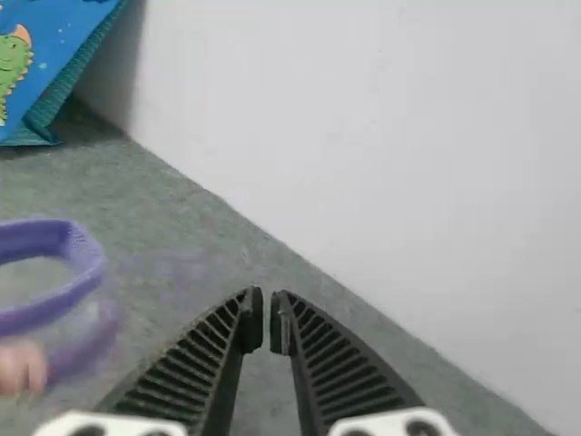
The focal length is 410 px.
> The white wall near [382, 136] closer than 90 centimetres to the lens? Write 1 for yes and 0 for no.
1
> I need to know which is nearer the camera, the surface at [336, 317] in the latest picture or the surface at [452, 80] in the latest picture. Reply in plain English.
The surface at [452, 80] in the latest picture, by the look of it.
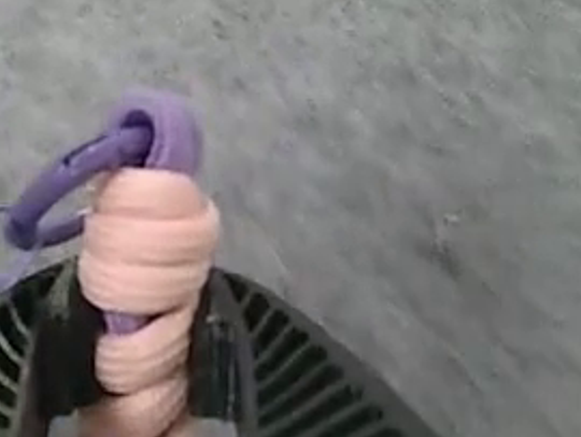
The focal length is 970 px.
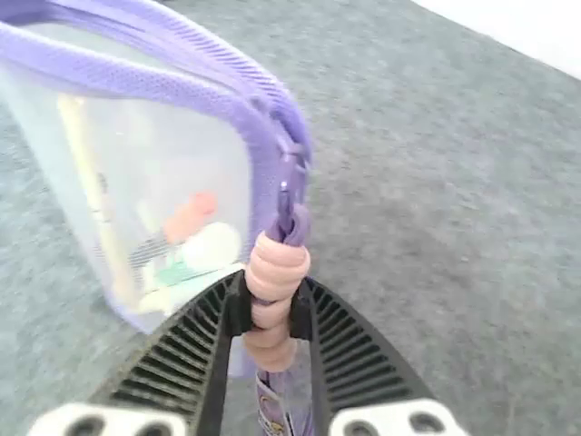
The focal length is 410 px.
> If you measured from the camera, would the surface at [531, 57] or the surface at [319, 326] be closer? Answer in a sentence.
The surface at [319, 326] is nearer the lens.
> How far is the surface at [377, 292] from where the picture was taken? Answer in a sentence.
That's 29.7 centimetres.
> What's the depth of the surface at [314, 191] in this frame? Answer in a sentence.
The depth is 34.1 centimetres.
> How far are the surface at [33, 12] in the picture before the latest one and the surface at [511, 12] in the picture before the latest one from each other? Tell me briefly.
Just about 19.8 centimetres.
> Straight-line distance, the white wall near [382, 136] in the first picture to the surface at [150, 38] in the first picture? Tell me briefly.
Around 31.2 centimetres.
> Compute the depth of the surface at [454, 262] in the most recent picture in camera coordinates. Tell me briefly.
Approximately 30.7 centimetres.
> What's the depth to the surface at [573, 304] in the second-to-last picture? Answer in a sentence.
It's roughly 34.9 centimetres from the lens.
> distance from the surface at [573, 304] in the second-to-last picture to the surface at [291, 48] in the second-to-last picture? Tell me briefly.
Straight line: 14.1 centimetres.
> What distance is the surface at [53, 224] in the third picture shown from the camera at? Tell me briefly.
Depth: 33.3 centimetres.
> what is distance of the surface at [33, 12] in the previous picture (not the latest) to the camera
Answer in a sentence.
Its depth is about 37.7 centimetres.
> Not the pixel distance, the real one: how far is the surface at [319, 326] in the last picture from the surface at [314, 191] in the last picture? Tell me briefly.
24.3 centimetres or so.
